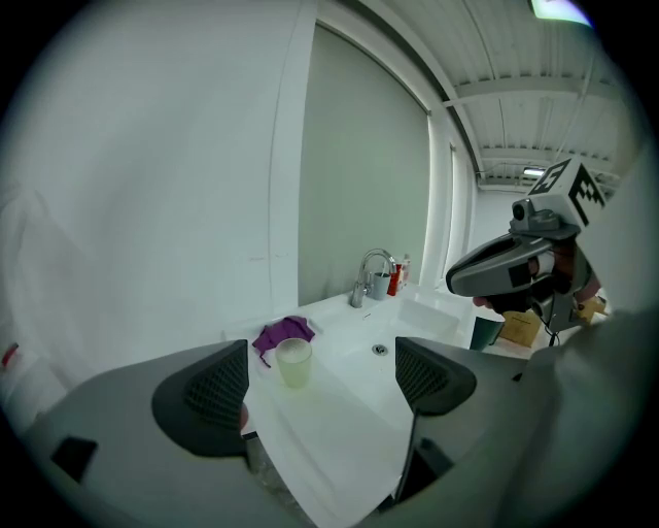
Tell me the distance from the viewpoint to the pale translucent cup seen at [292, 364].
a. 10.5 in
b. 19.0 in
a. 10.5 in
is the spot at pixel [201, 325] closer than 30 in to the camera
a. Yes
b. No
a. Yes
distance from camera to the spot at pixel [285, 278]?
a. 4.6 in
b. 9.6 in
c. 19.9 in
c. 19.9 in
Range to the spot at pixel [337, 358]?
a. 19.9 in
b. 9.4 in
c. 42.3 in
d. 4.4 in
a. 19.9 in
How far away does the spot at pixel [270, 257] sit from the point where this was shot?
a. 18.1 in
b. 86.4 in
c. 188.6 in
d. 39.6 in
a. 18.1 in
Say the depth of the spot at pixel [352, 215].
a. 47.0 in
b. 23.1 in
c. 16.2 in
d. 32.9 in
d. 32.9 in
